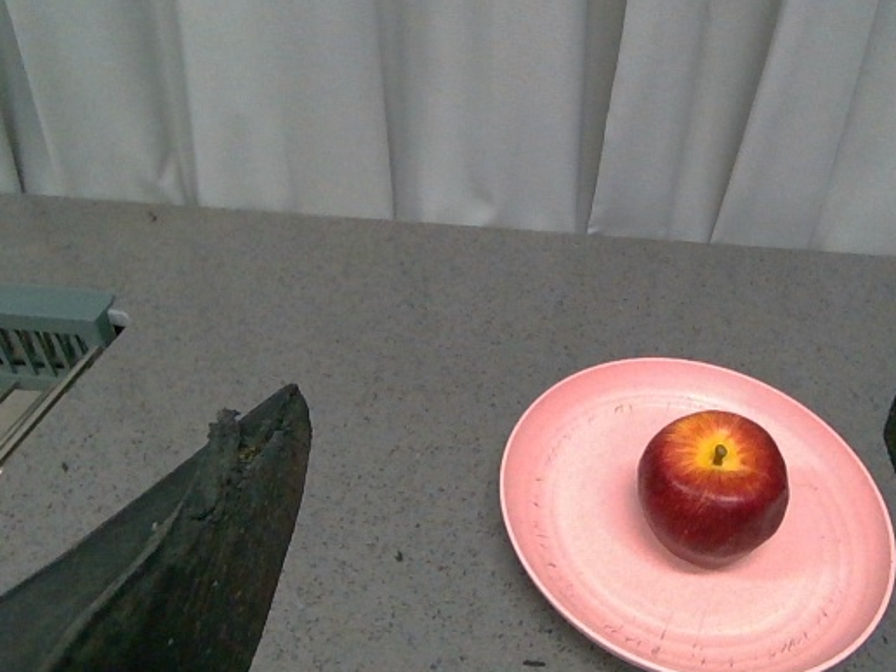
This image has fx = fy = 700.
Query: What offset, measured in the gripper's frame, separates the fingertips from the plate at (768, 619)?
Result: right: 0.12 meters, then down: 0.27 meters, then forward: 0.15 meters
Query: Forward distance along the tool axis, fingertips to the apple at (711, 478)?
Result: 0.18 meters
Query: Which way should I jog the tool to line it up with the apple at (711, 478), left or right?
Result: right
